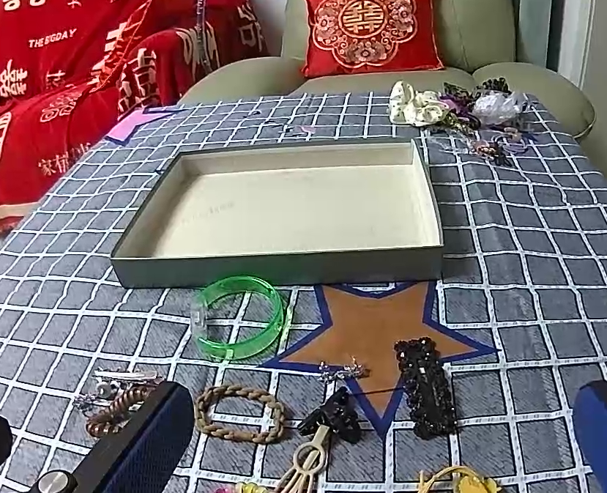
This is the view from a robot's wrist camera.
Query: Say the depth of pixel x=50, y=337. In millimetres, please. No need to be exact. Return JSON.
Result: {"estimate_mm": 359}
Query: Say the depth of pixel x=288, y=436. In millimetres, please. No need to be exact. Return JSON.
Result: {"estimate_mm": 265}
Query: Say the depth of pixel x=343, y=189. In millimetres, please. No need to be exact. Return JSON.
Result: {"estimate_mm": 486}
